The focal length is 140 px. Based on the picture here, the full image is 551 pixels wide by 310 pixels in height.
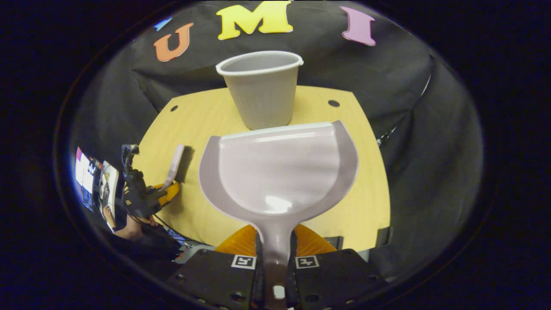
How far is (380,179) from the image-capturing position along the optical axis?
334 mm

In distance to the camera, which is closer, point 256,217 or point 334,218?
point 256,217

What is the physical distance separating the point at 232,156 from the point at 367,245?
0.409m

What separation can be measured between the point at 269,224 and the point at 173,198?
396mm

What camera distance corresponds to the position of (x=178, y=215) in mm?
338

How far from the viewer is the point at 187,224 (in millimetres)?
324

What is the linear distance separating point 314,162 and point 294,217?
3.07 inches

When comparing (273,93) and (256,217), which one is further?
(273,93)

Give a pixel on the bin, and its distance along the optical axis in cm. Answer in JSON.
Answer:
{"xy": [261, 88], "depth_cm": 26.7}

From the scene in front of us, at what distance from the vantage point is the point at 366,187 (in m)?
0.328

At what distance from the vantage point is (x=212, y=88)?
619mm

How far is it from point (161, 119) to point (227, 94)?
16.41 inches

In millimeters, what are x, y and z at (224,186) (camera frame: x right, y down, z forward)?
(-62, 26, 173)

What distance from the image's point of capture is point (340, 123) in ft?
0.538

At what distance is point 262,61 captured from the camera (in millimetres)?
315

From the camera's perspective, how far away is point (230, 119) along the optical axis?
0.489 m

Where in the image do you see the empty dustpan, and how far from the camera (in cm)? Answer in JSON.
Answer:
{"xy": [277, 172], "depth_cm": 17.1}

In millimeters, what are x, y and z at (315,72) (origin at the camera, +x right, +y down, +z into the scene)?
(198, -498, 485)

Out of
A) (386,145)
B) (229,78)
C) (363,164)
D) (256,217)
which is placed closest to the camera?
(256,217)
